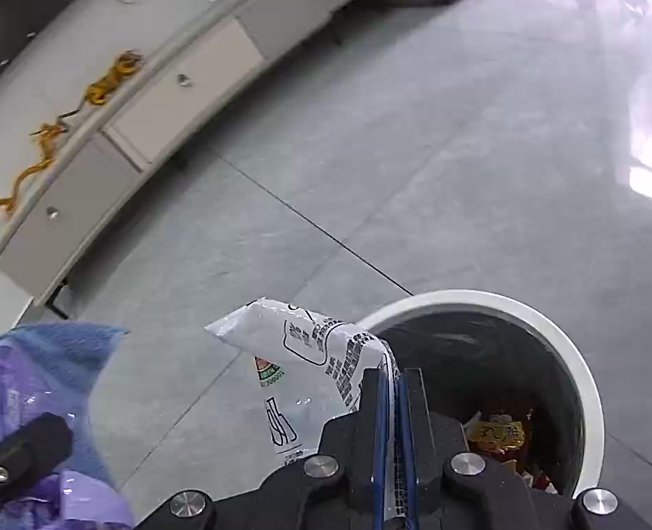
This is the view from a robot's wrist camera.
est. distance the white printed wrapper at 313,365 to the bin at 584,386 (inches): 8.7
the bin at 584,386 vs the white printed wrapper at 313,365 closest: white printed wrapper
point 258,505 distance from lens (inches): 2.7
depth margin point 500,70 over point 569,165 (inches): 11.1
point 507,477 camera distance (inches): 2.8
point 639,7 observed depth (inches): 34.0
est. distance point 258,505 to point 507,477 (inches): 1.9
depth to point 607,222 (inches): 22.9
